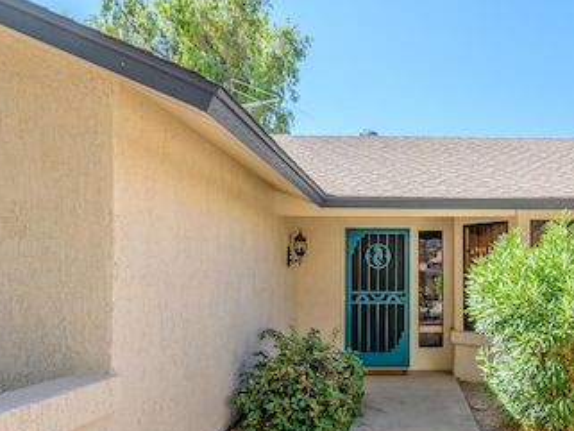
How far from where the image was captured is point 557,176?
25.4 ft

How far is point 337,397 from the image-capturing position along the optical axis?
543 cm

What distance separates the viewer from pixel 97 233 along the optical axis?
12.7 feet

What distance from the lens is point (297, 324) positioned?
9.26 m

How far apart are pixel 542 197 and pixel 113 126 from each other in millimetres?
5836

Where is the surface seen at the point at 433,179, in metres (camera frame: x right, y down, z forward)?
(2.61, -0.64, 8.11)

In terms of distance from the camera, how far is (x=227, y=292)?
5921 millimetres

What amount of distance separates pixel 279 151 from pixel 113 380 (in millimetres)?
2813

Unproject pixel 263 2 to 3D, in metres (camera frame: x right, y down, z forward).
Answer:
(-0.69, -9.33, 22.98)

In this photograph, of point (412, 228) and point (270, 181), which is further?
point (412, 228)

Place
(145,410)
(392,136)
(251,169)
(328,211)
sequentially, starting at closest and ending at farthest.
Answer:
(145,410) < (251,169) < (328,211) < (392,136)

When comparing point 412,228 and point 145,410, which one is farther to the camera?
point 412,228

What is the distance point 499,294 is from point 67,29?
4470mm

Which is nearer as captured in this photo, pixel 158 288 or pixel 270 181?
pixel 158 288

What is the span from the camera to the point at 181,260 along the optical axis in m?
4.81

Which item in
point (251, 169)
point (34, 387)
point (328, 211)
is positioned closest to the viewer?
point (34, 387)

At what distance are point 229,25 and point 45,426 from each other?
21.5 metres

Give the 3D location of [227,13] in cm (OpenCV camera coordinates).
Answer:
(-217, -857, 2260)

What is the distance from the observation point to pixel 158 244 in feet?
14.5

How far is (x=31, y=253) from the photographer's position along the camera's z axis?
13.2ft

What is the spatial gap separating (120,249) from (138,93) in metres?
1.25

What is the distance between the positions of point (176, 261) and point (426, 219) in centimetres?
552

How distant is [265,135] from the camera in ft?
16.1
